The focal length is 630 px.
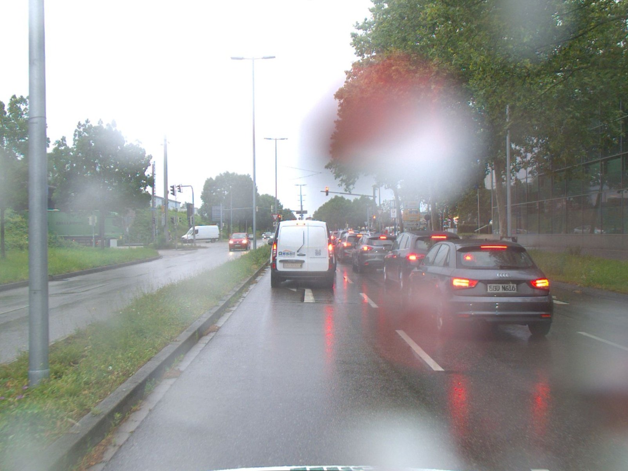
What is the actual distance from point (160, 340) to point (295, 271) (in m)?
9.42

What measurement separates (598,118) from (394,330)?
23495 mm

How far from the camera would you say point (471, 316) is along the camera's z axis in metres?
9.23

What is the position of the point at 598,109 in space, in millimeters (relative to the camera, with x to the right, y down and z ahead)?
(12988, -5491, 29043)

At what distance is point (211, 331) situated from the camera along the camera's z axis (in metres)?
9.66

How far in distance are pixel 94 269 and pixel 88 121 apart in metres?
17.8

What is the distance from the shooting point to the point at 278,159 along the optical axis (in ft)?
55.5

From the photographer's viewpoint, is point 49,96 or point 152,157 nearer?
point 49,96

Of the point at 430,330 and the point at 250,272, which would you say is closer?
the point at 430,330

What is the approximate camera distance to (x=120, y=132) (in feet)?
147

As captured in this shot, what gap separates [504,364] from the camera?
9.19m

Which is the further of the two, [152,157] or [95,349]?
[152,157]

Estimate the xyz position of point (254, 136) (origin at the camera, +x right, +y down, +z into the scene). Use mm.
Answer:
(-3124, -5013, 33440)

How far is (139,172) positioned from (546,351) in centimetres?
4062

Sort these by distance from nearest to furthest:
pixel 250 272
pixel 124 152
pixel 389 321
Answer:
pixel 389 321 → pixel 250 272 → pixel 124 152

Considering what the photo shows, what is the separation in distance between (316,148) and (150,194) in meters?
28.1

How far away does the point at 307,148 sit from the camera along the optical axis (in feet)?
55.6

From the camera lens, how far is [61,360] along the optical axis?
6.70 meters

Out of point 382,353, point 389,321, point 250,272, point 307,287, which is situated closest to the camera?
point 382,353

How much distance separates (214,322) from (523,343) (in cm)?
480

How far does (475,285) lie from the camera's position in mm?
9242

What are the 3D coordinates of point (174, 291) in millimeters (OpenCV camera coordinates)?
(-2799, 1072, 12693)

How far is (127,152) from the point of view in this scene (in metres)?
43.2
